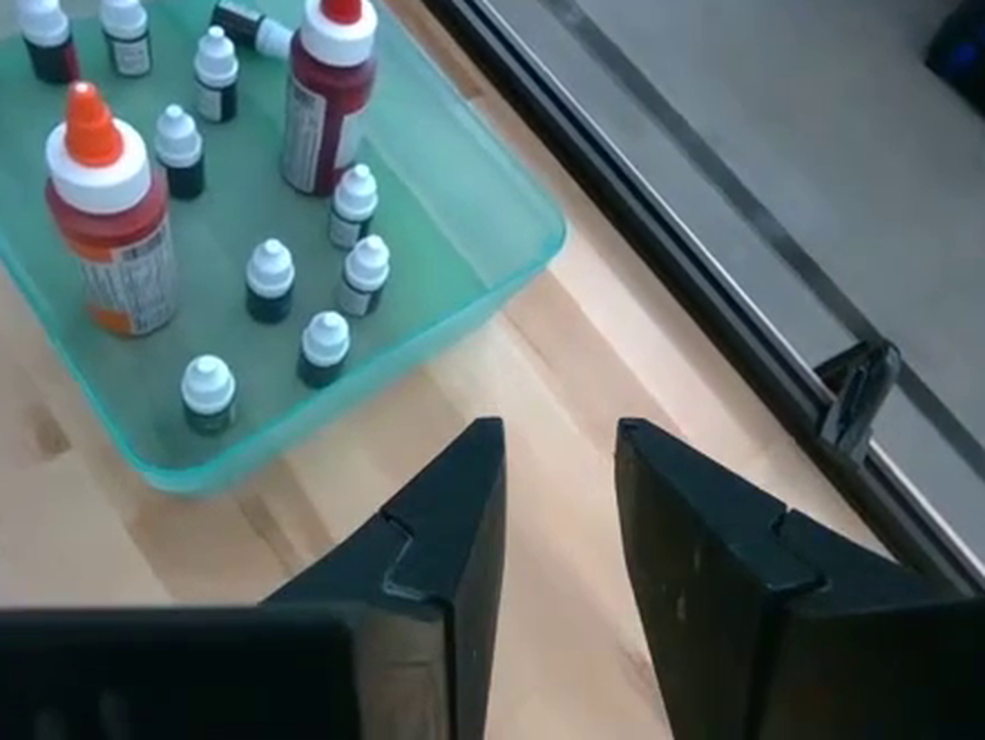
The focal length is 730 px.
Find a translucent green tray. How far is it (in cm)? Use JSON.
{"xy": [467, 217], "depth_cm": 34.7}
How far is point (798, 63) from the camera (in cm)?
207.0
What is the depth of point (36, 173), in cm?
30.9
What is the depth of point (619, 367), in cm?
35.9
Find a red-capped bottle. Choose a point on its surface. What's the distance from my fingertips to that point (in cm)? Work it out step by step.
Where the fingertips would meet: at (578, 460), depth ≈ 10.9 cm
Red-capped bottle: at (333, 43), depth ≈ 27.1 cm
Ahead = object depth − fingertip depth = 27.1 − 10.9 = 16.2 cm
Right of the fingertips ≈ -7.5 cm
Down from the fingertips ≈ -12.8 cm
Total distance = √(ahead² + right² + down²) = √(16.2² + (-7.5)² + (-12.8)²) = 22.0 cm
